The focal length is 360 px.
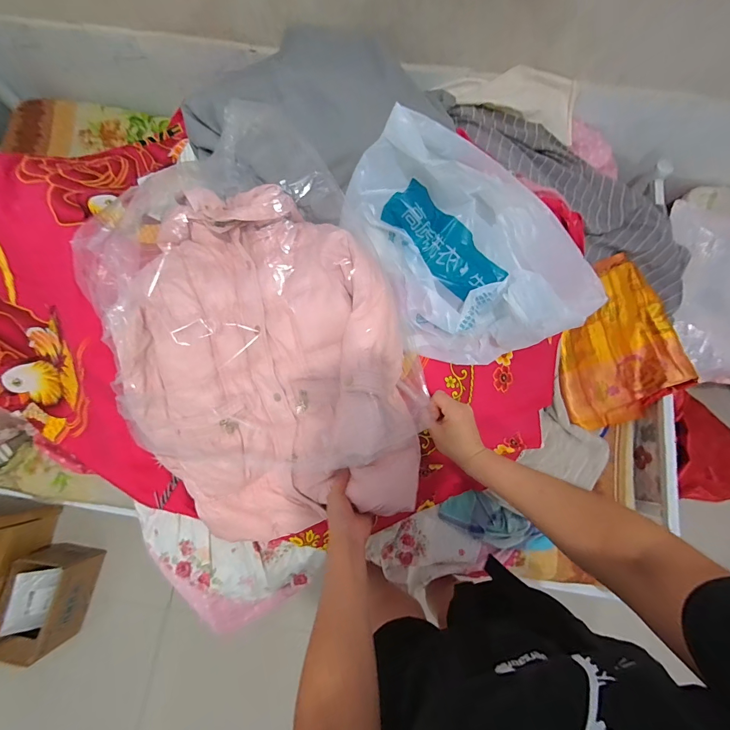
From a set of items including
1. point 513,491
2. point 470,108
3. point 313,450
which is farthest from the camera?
point 470,108

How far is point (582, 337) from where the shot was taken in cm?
98.5

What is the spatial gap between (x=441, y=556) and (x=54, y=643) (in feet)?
4.185

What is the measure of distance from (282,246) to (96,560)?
1455mm

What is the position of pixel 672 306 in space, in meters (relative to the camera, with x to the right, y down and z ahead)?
(0.913, -0.174, 1.061)

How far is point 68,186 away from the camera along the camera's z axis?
691mm

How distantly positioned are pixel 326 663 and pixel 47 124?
1714 mm

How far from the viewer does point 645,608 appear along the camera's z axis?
1.056ft

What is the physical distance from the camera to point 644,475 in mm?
967

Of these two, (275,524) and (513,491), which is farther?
(275,524)

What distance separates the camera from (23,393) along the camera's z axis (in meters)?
0.783

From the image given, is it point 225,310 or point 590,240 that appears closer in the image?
point 225,310

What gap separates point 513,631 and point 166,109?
1.653m

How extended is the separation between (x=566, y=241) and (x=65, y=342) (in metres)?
1.036

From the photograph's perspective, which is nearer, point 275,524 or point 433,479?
point 275,524

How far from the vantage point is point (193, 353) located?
611mm

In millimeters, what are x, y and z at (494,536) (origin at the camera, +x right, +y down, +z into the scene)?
(328, 434, 903)

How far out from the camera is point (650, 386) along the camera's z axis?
96.9 centimetres

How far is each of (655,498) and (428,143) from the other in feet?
3.331

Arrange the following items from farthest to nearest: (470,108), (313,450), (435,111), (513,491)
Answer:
(470,108), (435,111), (313,450), (513,491)

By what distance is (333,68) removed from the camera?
0.777 metres

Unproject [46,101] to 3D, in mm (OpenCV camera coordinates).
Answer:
(-1052, -870, 1180)

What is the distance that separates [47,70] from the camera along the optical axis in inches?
43.32
